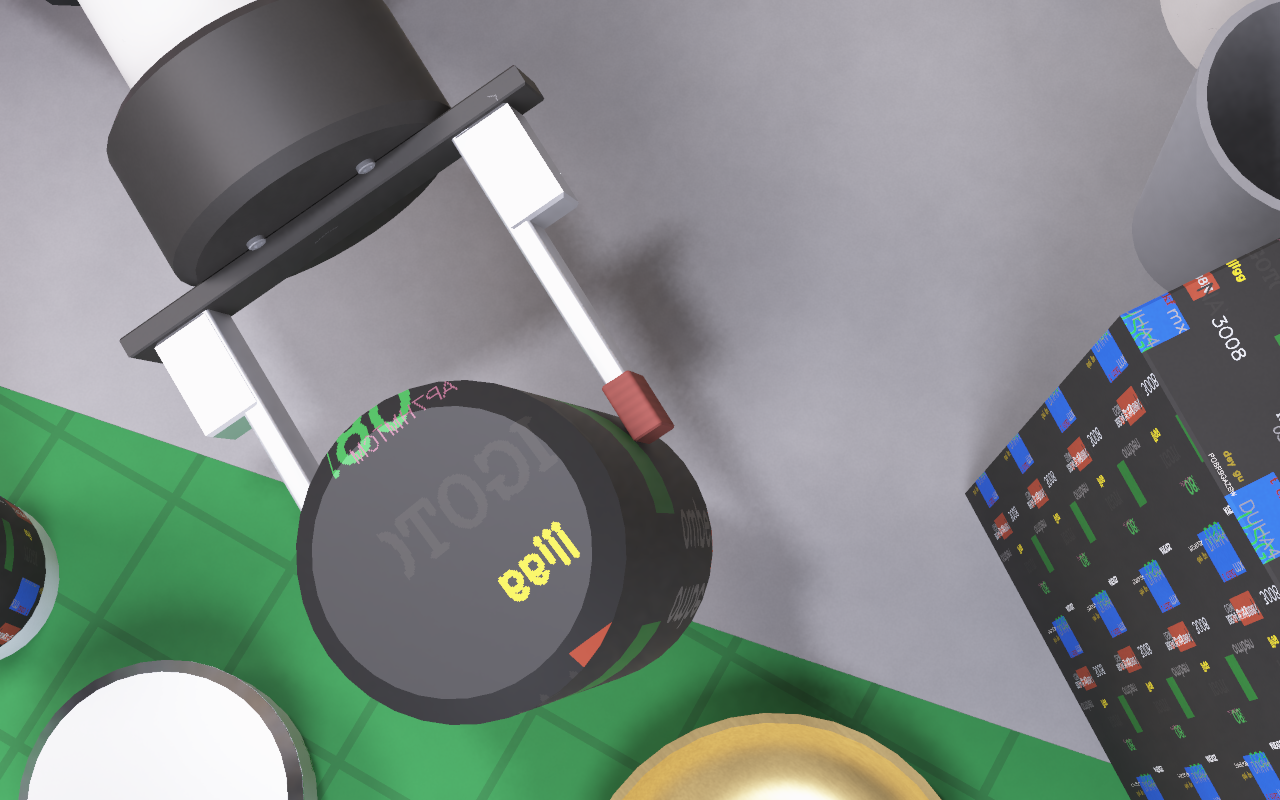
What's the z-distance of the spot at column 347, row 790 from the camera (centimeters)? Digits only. 60.4
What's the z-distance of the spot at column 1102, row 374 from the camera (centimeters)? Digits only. 45.5
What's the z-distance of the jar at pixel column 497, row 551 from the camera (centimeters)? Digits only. 40.6
